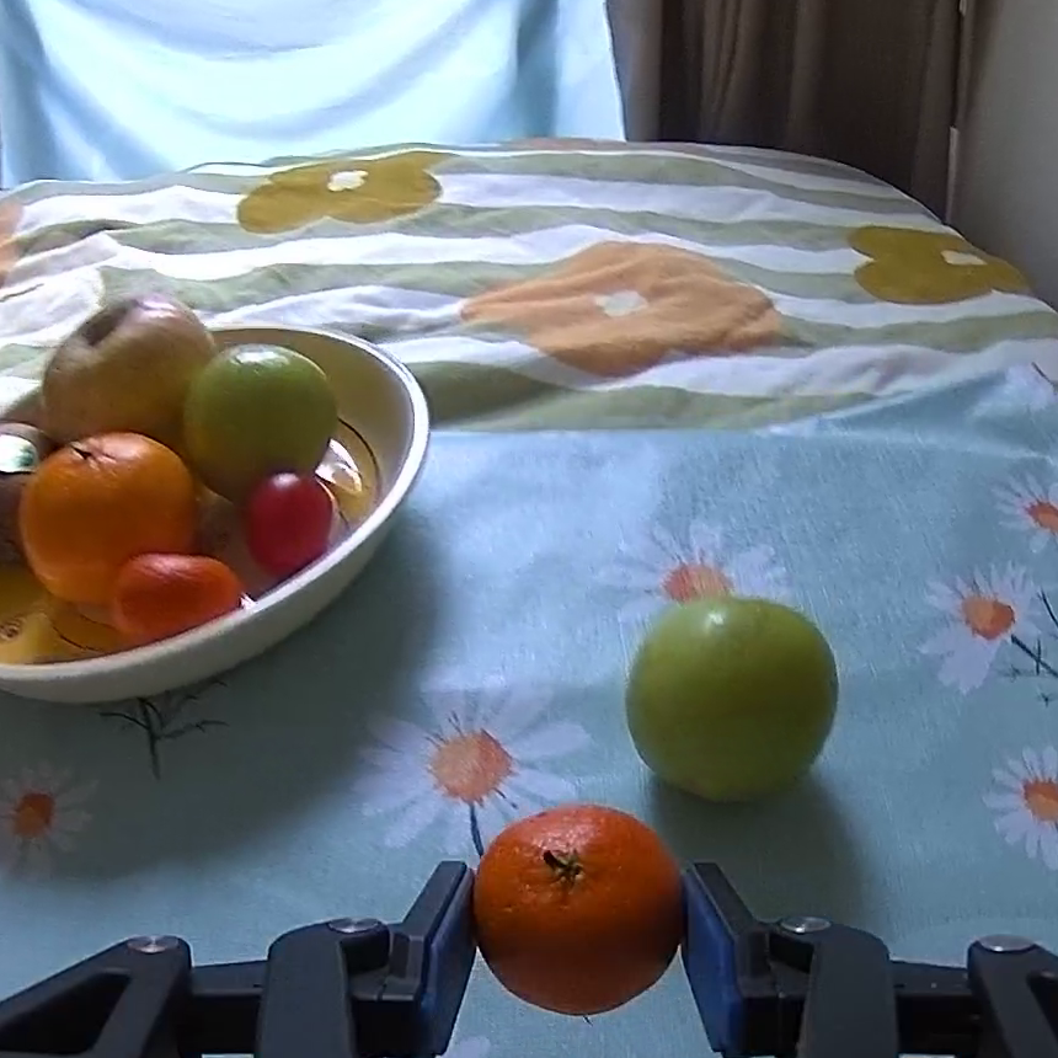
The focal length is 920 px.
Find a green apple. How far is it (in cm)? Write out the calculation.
Location: (732, 684)
Opposite edges: (626, 698), (837, 698)
Size in the image = 837 - 626 = 211 px
Real size ≈ 5.1 cm
Distance = focal length · real size / size in the image = 920 · 5.1 / 211 = 22.2 cm
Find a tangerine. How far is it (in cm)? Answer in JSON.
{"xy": [575, 901], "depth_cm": 12.3}
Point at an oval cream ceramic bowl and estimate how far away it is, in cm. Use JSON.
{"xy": [384, 406], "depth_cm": 31.6}
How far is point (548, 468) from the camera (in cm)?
33.1
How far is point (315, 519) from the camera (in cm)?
27.1
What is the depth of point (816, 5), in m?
1.085
